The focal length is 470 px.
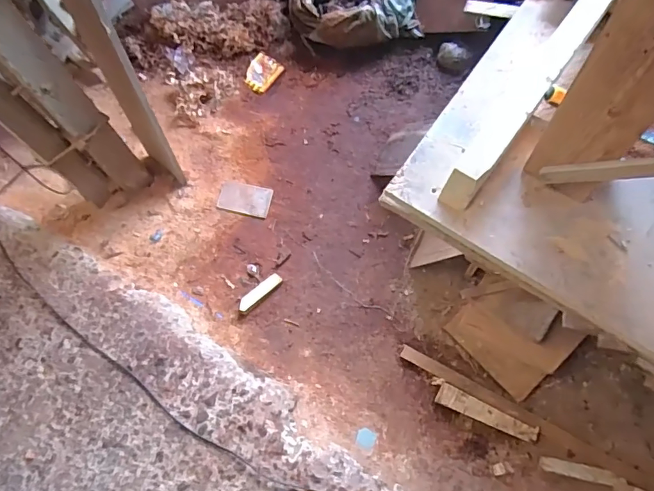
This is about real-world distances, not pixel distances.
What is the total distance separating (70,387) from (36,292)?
1.026 feet

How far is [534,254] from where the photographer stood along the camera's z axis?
2.244 feet

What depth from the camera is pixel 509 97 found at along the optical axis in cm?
76.1

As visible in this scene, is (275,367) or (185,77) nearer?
(275,367)

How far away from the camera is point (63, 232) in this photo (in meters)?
1.508

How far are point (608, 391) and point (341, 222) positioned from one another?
3.081ft

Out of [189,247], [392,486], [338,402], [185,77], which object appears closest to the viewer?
[392,486]

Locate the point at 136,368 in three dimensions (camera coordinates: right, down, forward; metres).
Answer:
(-0.537, 0.347, 1.313)

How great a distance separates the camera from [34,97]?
1.119 meters

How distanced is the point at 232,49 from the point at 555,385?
1.599 m

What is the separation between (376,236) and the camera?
1575 millimetres

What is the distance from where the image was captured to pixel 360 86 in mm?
1733

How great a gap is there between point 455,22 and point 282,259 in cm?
102.4

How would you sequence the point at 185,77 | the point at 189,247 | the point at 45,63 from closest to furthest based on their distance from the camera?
the point at 45,63
the point at 189,247
the point at 185,77

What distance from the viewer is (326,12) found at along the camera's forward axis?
65.68 inches

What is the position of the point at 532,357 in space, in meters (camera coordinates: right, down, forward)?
(0.565, 0.307, 1.281)

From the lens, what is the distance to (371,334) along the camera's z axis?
4.769ft

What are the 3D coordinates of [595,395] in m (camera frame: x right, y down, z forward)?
(0.763, 0.425, 1.325)

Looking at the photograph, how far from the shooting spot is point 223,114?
173.1 cm

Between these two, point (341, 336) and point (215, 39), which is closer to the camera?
point (341, 336)

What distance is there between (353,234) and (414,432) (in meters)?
0.645

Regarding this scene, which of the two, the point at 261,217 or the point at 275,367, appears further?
the point at 261,217

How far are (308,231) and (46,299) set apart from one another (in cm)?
82.3
